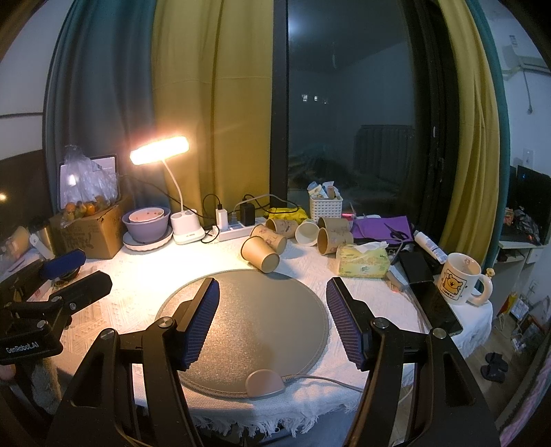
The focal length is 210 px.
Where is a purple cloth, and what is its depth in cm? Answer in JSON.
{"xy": [374, 227], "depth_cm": 61.4}
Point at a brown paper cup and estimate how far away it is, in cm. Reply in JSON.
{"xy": [257, 252], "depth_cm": 47.6}
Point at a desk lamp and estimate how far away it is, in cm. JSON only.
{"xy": [186, 227], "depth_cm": 63.9}
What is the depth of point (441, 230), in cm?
86.0
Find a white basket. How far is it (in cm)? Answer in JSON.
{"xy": [320, 207], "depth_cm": 64.3}
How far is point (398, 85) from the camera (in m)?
0.77
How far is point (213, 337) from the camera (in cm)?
30.1
